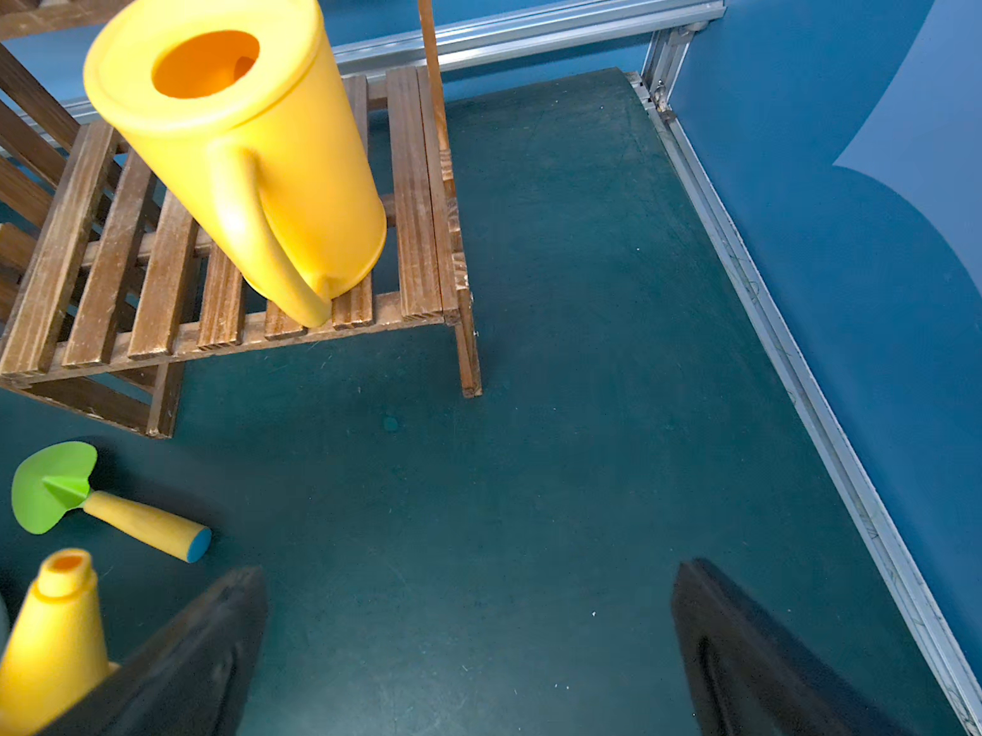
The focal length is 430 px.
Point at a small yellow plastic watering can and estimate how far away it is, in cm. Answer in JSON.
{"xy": [247, 98], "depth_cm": 15.1}
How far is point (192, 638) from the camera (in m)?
0.074
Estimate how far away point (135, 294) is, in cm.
29.7
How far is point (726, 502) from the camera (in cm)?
32.9
